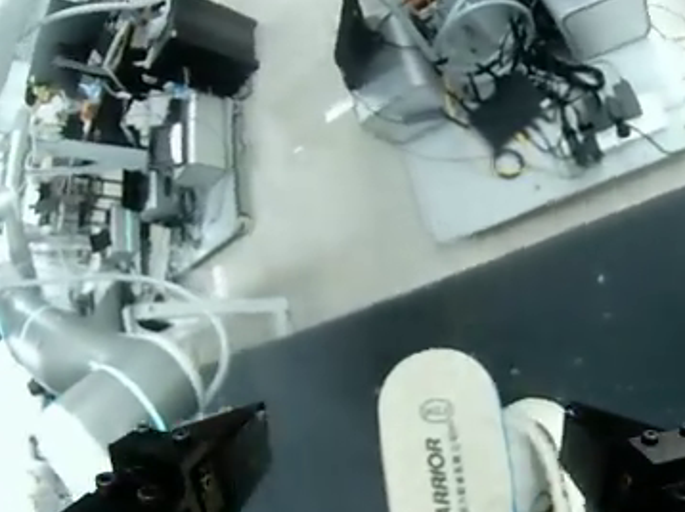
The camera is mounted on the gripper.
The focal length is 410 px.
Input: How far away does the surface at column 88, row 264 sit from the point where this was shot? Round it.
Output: Roughly 3.7 m from the viewpoint.
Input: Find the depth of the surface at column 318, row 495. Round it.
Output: Estimated at 0.5 m.
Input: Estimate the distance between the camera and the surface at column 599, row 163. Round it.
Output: Around 0.8 m.
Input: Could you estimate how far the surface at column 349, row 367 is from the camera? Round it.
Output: Looks like 0.4 m.
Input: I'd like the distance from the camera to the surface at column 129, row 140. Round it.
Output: I'd estimate 2.3 m.
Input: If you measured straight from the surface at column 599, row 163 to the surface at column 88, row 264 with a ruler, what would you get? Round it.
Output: The distance is about 4.4 m.
